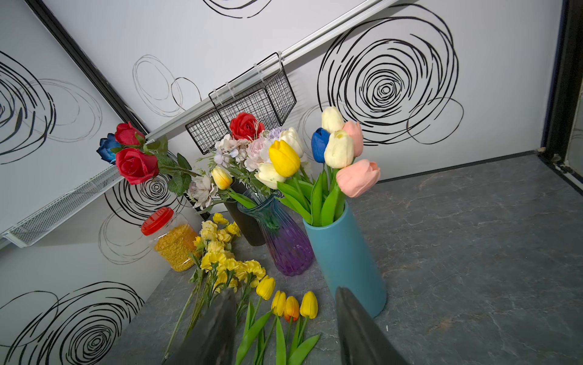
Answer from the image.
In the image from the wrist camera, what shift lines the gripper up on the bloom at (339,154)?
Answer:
Translate 6.0 centimeters right and 1.0 centimeters up.
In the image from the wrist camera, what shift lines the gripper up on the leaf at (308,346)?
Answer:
Translate 4.0 centimeters right and 32.4 centimeters down.
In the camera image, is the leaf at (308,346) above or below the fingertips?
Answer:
The leaf at (308,346) appears below the fingertips in the camera image.
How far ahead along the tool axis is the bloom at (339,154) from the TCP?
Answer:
16.1 centimeters forward.
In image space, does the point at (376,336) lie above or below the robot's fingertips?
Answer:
The point at (376,336) appears below the robot's fingertips in the image.
